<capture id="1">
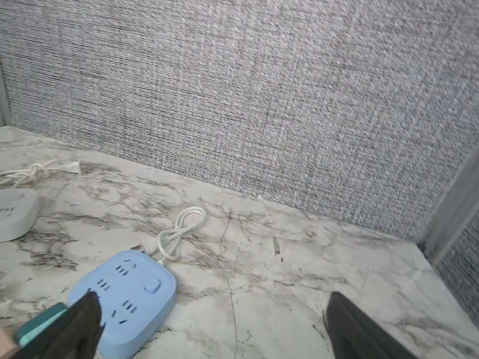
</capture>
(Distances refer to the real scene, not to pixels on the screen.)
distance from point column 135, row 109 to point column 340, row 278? 0.577m
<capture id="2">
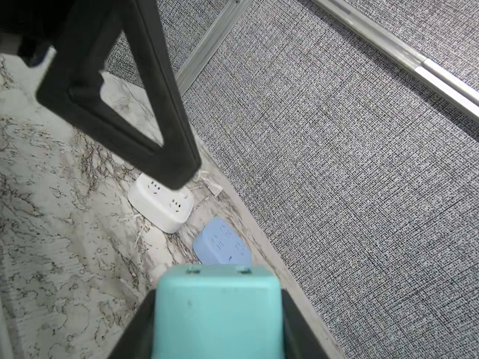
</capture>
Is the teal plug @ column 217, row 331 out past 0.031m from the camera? yes
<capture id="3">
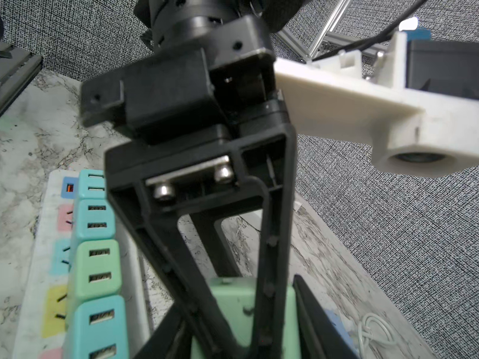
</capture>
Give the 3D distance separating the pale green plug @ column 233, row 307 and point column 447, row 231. 0.611m
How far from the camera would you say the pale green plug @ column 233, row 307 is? 0.077m
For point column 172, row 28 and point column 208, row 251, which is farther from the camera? point column 208, row 251
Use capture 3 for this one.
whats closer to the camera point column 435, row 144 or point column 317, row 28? point column 435, row 144
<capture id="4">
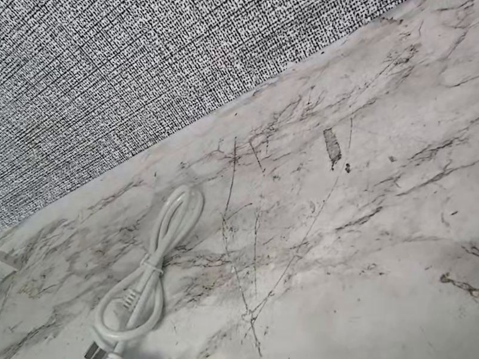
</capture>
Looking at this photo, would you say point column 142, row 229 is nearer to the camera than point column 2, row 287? yes
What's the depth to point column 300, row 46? 0.453m
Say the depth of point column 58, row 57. 0.514m
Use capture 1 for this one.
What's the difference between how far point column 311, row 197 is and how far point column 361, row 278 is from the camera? 0.182m
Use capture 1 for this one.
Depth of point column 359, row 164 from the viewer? 0.542m
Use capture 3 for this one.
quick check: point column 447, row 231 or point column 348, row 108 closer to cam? point column 348, row 108
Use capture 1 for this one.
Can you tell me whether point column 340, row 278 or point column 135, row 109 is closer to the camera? point column 340, row 278
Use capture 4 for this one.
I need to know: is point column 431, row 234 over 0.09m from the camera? yes
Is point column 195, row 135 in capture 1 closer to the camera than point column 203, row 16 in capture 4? no
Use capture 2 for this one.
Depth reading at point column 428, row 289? 0.530m
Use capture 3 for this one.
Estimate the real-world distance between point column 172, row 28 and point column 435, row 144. 0.122m
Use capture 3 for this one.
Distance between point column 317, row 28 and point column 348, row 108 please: 0.869m
